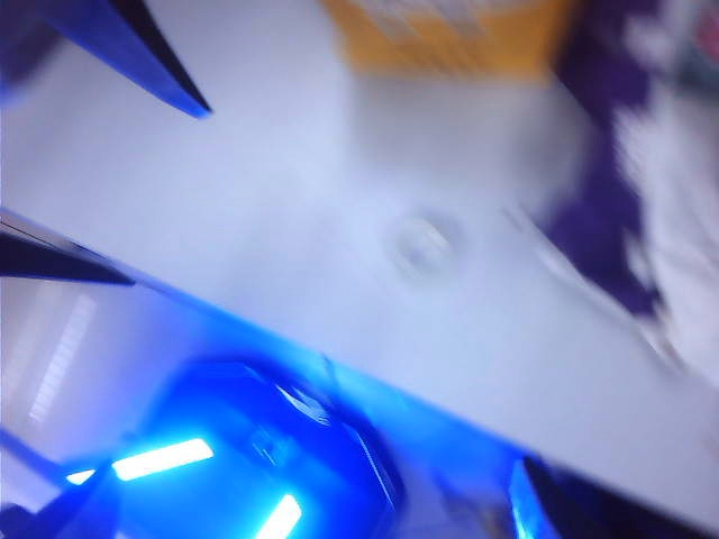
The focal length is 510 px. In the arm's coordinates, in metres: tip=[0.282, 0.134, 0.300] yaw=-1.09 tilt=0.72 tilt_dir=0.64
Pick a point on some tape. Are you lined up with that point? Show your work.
Tape: pixel (421, 244)
Going straight down, the gripper lands at: (411, 380)
Error right in the picture ~ 0.006 m
Error up in the picture ~ 0.098 m
Picture right, in the arm's axes = (cos(yaw), sin(yaw)) = (cos(-1.09), sin(-1.09)) = (0.462, -0.887)
Picture up, in the arm's axes = (-sin(yaw), cos(yaw)) = (0.887, 0.462)
Move = error right * picture right + error up * picture up = 0.006 * (0.462, -0.887) + 0.098 * (0.887, 0.462) = (0.090, 0.040) m
Goal = tip + move = (0.282, 0.134) + (0.090, 0.040) = (0.372, 0.174) m
Distance to move = sqrt(0.090**2 + 0.040**2) = 0.098 m
Lined up (within 0.02 m)? 0.098 >= 0.02, so no
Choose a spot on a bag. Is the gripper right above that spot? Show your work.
Bag: pixel (449, 35)
Going straight down, the gripper lands at: (411, 380)
Error right in the picture ~ 0.027 m
Error up in the picture ~ 0.217 m
Picture right, in the arm's axes = (cos(yaw), sin(yaw)) = (cos(-1.09), sin(-1.09)) = (0.462, -0.887)
Picture up, in the arm's axes = (-sin(yaw), cos(yaw)) = (0.887, 0.462)
Move = error right * picture right + error up * picture up = 0.027 * (0.462, -0.887) + 0.217 * (0.887, 0.462) = (0.205, 0.076) m
Goal = tip + move = (0.282, 0.134) + (0.205, 0.076) = (0.487, 0.210) m
Distance to move = sqrt(0.205**2 + 0.076**2) = 0.219 m
Lined up (within 0.02 m)? 0.219 >= 0.02, so no
